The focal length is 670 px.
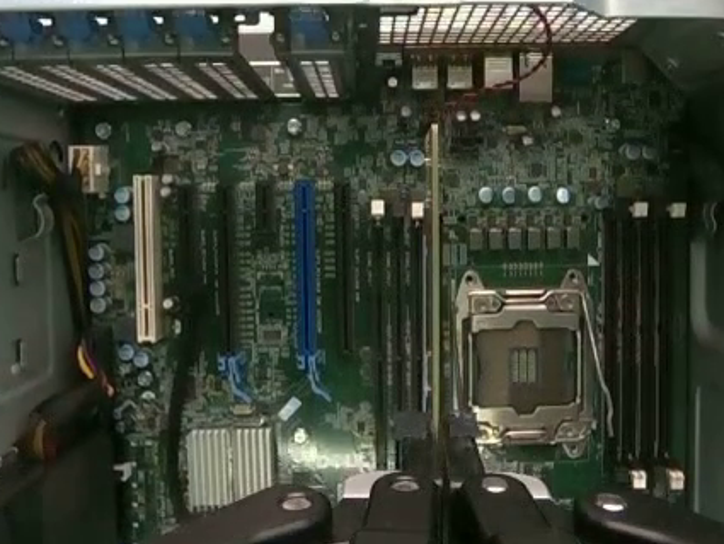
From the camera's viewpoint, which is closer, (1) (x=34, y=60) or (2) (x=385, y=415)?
(1) (x=34, y=60)

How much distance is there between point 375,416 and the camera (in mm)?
366

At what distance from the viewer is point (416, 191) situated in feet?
1.16

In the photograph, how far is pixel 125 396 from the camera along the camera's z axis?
0.37 m

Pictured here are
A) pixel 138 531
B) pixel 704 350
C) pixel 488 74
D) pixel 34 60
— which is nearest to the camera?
pixel 34 60

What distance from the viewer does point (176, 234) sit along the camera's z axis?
1.183 feet

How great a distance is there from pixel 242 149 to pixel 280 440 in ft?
0.52

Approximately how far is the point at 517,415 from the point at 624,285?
0.298 ft

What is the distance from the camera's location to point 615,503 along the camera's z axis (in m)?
0.10

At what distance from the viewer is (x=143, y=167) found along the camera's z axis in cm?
35.8

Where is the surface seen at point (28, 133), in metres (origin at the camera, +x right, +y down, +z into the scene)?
(-0.155, -0.064, 0.314)

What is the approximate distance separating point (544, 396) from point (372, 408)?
0.09m

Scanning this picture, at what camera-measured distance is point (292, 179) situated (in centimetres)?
35.8

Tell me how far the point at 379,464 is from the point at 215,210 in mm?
162

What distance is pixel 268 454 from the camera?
1.198 feet

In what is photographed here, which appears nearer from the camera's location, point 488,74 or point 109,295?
point 488,74

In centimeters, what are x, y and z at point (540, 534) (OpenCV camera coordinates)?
(2.4, 3.6, 9.2)

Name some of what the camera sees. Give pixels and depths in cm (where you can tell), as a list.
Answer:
- square silver socket (525,365): 36.1 cm
- ram (431,256)
